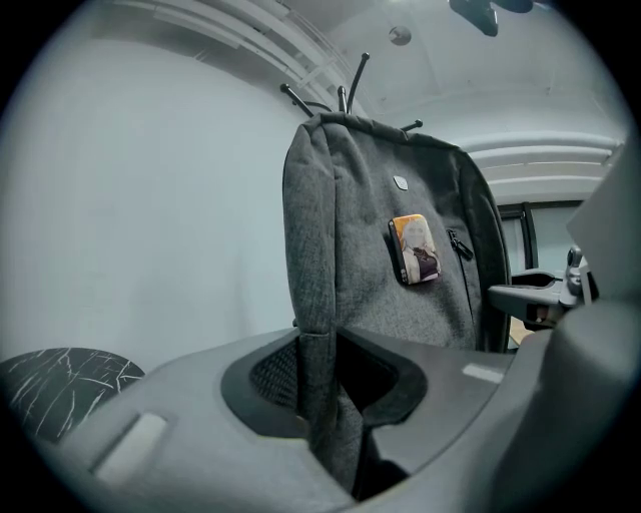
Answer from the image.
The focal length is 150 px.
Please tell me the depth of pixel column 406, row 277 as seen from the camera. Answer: Somewhere near 5 inches.
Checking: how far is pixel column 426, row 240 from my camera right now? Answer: Pixel column 426, row 240 sits about 5 inches away.
